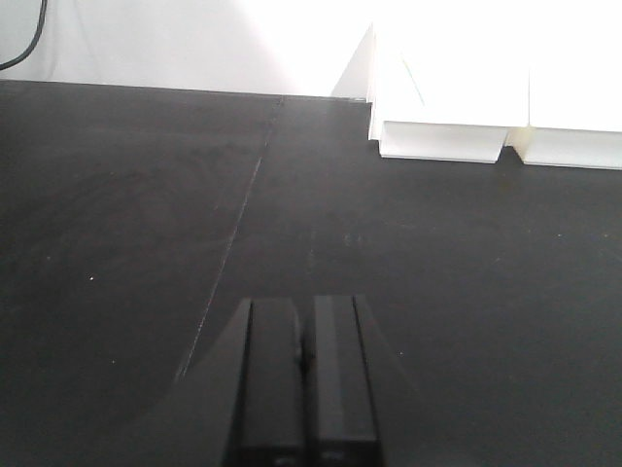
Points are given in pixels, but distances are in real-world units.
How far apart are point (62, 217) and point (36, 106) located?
304mm

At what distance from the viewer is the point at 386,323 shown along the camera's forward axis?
330 millimetres

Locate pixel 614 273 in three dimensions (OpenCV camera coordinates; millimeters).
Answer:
(254, 51, 391)

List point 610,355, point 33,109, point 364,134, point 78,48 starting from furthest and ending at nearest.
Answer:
point 78,48 > point 33,109 > point 364,134 > point 610,355

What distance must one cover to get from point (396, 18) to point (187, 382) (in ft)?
2.197

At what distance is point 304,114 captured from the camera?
65.4 cm

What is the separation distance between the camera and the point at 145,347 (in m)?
0.308

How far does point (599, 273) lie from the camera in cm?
38.8

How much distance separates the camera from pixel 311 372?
87 mm

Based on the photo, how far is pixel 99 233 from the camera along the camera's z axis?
410 millimetres

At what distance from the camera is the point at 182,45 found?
0.708 meters

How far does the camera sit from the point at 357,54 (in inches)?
27.11

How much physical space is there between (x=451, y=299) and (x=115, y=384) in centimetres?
23.3

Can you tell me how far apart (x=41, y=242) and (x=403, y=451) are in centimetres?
40.2

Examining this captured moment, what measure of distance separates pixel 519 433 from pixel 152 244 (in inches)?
11.57

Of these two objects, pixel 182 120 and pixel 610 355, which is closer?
pixel 610 355

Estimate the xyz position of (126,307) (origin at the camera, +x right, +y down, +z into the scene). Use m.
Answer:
(-0.122, 0.068, 0.336)

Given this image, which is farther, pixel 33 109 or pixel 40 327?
pixel 33 109

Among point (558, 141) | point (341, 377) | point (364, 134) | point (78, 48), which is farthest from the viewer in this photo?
point (78, 48)

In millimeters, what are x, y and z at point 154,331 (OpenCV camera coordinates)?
(-98, 80, 320)

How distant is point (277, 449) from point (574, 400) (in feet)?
0.918

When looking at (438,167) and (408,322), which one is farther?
(438,167)

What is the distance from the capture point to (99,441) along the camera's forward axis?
0.846 feet
